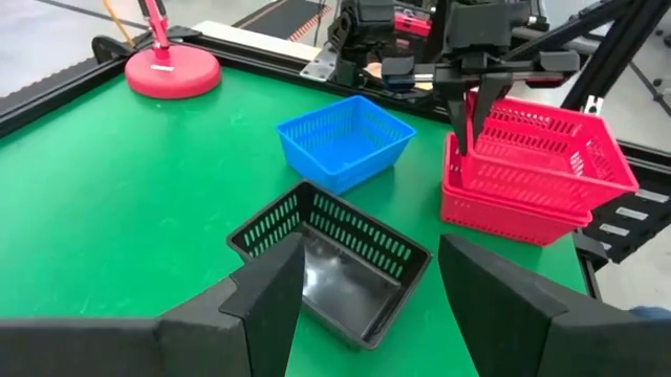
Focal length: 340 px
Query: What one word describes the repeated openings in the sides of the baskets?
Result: Slots
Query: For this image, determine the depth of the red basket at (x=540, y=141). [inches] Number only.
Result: 16.7
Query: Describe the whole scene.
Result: A green work surface holds several plastic baskets with slotted sides, including a black one, a blue one and two reddish-pink ones, one nested in the other. Another robot gripper is at the reddish-pink baskets on the right, and a round pink base stands at the upper left. Dark gripper fingers reach in from the bottom of the view.
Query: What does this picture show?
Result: It shows a robot workspace with colored plastic baskets on a green surface and a second gripper at the stacked reddish-pink ones.
